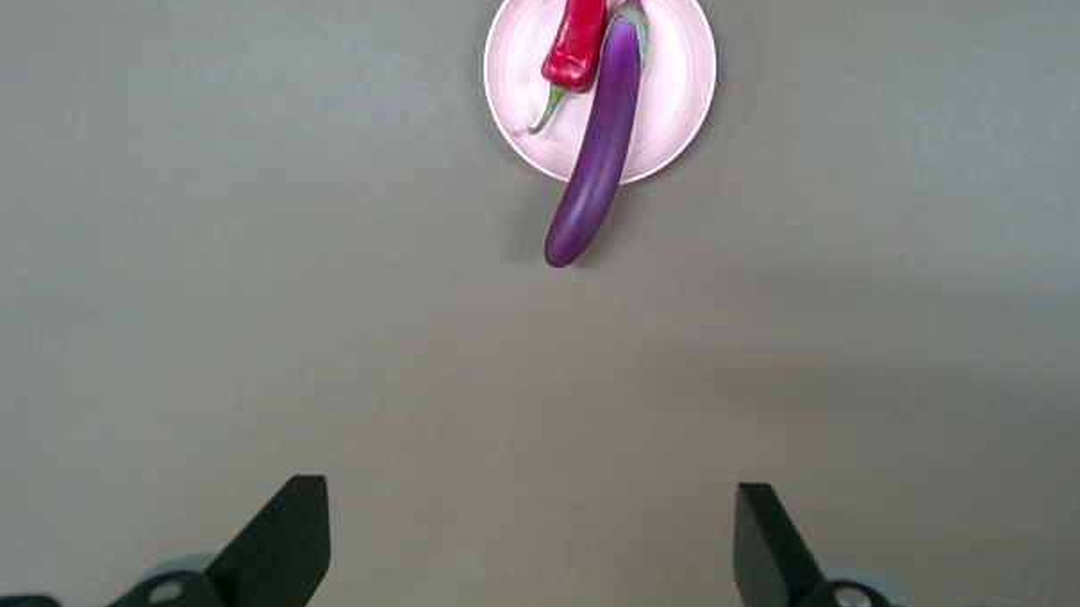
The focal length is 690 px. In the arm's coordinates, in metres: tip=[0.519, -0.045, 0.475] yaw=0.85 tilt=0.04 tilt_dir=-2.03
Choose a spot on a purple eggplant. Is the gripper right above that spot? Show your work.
Purple eggplant: at (593, 182)
Spot straight below the gripper: (585, 277)
Gap right in the image ≈ 0.010 m
Gap up in the image ≈ 0.086 m
Image right, in the arm's axes = (cos(yaw), sin(yaw)) = (cos(0.85), sin(0.85)) = (0.660, 0.751)
Image up, in the arm's axes = (-sin(yaw), cos(yaw)) = (-0.751, 0.660)
Move = gap right × image right + gap up × image up = 0.010 × (0.660, 0.751) + 0.086 × (-0.751, 0.660) = (-0.058, 0.064) m
Target = tip + move = (0.519, -0.045) + (-0.058, 0.064) = (0.461, 0.019) m
Length of the move = √((-0.058)² + 0.064²) = 0.086 m
Lined up (within 0.02 m)? 0.086 ≥ 0.02, so no
